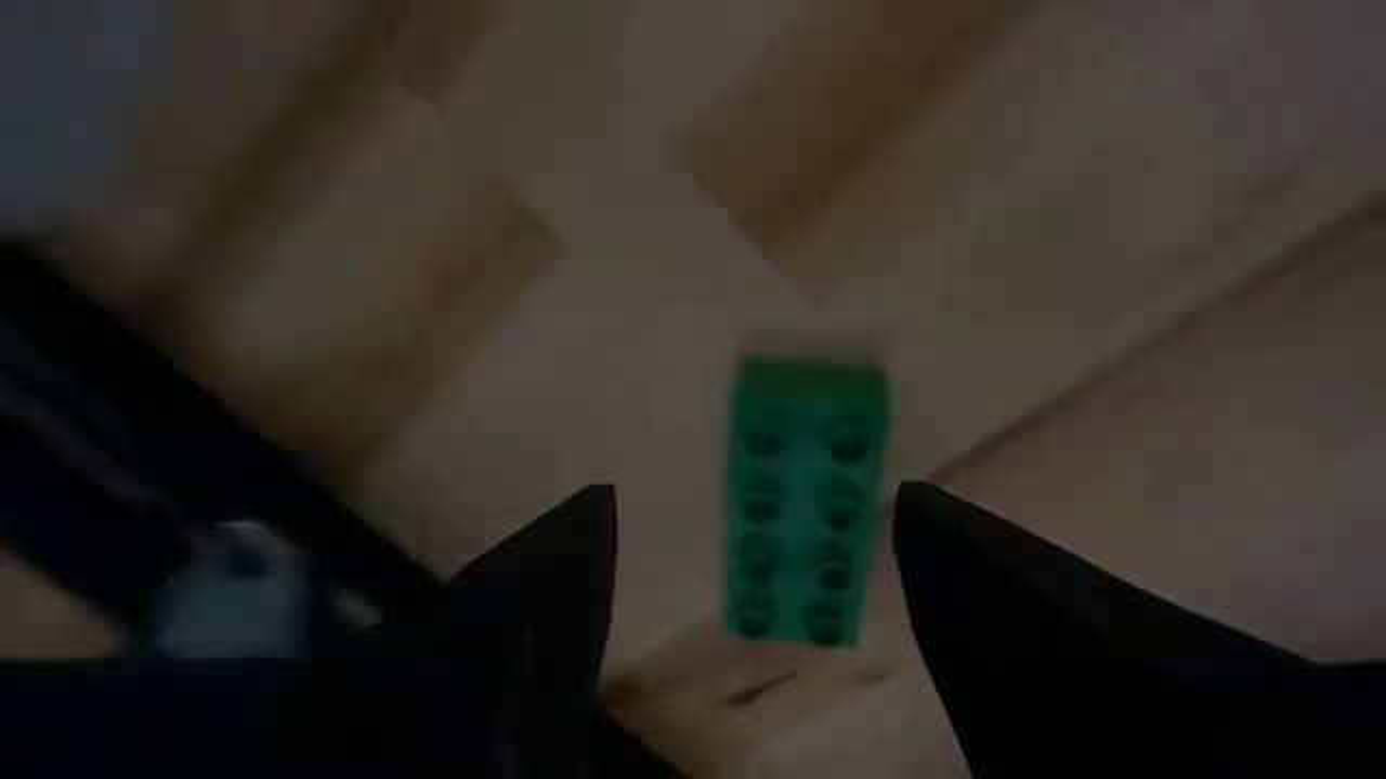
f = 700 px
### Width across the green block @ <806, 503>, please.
32 millimetres.

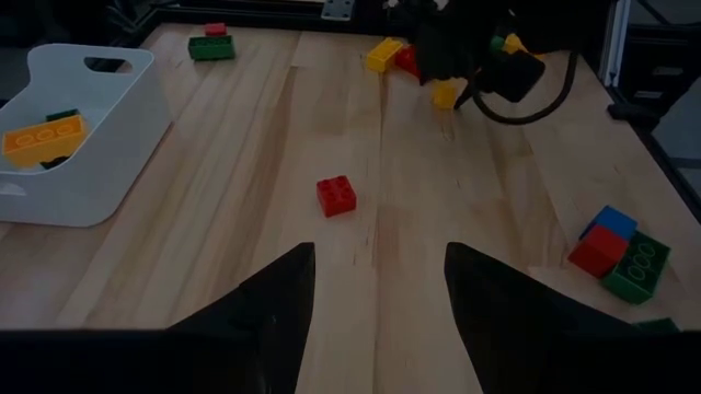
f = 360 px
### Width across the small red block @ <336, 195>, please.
35 millimetres.

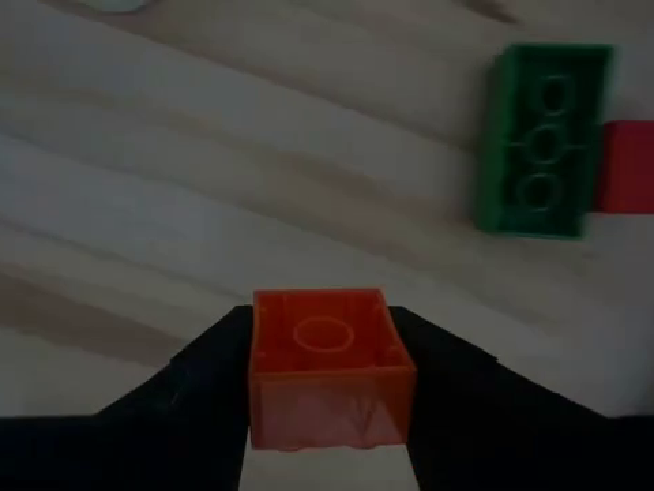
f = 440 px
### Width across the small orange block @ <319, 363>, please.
31 millimetres.

